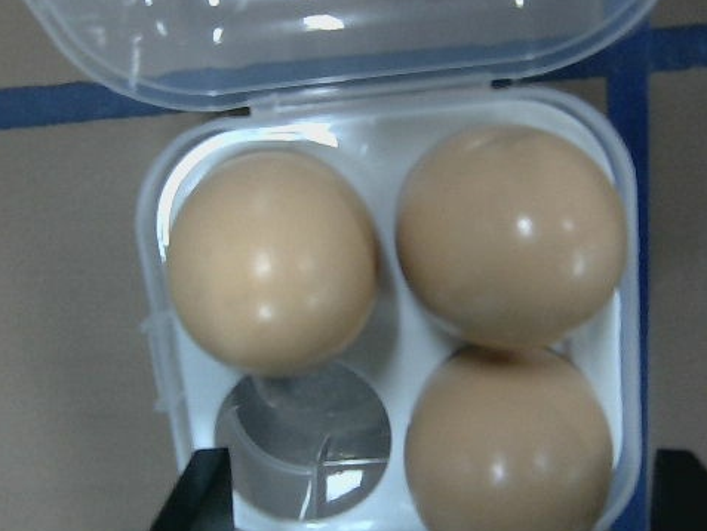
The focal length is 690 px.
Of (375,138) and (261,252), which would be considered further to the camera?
(375,138)

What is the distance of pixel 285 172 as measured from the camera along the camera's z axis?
0.416ft

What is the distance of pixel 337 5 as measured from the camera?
0.538ft

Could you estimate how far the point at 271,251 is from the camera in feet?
0.39

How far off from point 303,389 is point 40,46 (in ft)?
0.35

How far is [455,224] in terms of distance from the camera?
11.8cm

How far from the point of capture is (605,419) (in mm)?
138

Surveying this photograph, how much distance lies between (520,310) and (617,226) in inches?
0.88

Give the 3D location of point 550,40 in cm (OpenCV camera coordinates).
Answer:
(4.8, -5.5, 16.4)

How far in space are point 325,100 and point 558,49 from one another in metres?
0.06

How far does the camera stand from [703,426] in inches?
7.30

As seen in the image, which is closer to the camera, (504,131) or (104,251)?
(504,131)

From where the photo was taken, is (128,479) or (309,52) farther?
(128,479)

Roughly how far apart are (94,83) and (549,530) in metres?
0.15

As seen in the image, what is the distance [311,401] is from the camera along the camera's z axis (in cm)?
17.2

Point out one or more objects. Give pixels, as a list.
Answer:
- clear egg tray [387,169]

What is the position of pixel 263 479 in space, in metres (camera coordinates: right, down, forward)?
(-0.022, 0.052, 0.170)

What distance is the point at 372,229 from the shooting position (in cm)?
13.6
